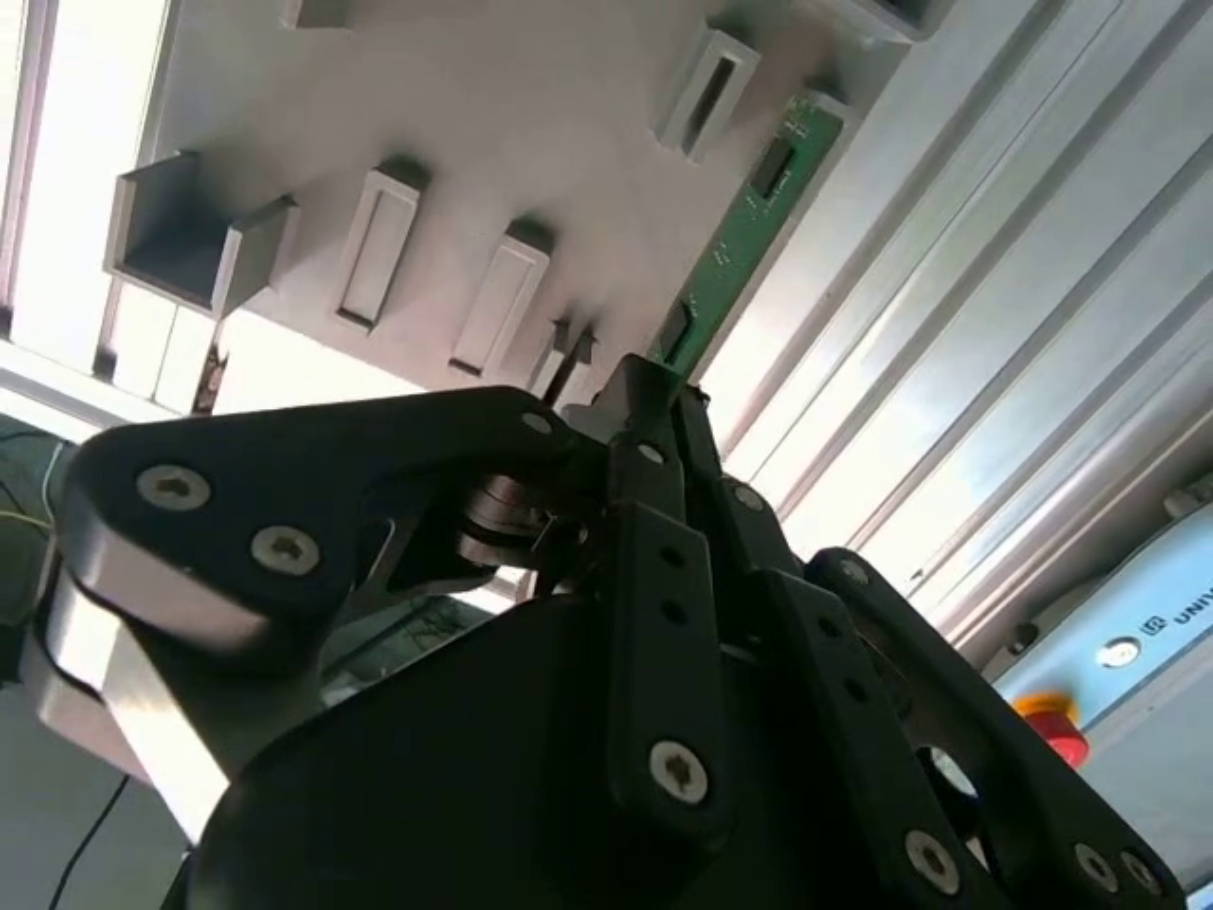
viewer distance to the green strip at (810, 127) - 0.16 m
